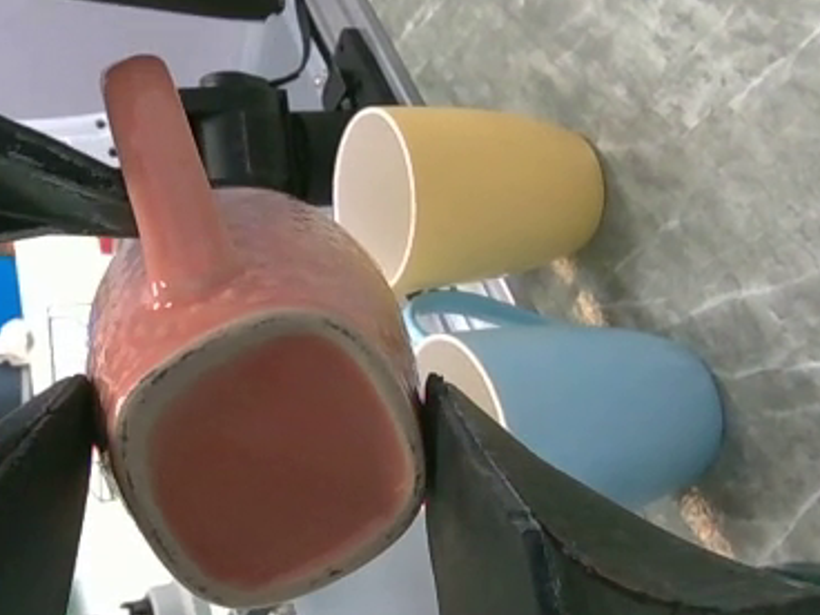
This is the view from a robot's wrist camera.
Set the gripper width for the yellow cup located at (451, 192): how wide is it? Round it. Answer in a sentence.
To grasp the yellow cup located at (451, 192), the gripper must open about 0.07 m.
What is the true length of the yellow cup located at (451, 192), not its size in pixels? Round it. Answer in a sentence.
Based on the photo, the length of the yellow cup located at (451, 192) is estimated at 0.12 m.
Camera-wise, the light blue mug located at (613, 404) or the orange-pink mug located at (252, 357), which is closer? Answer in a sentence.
Depth-wise, of the light blue mug located at (613, 404) and the orange-pink mug located at (252, 357), the nearer is the orange-pink mug.
